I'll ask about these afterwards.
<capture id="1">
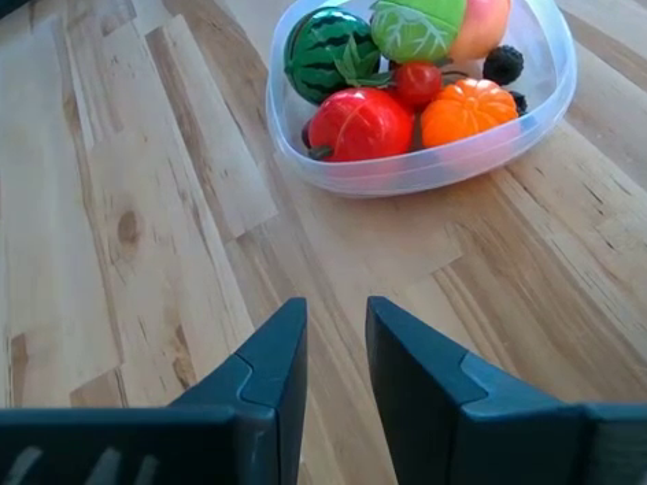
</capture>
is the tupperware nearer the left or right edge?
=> right
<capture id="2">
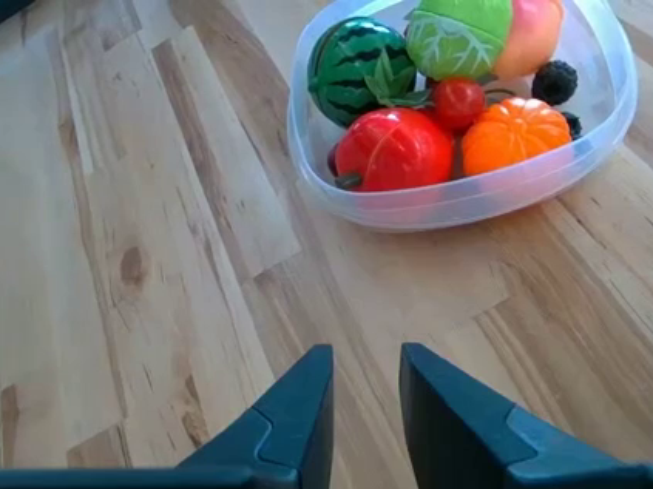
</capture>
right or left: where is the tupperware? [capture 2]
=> right
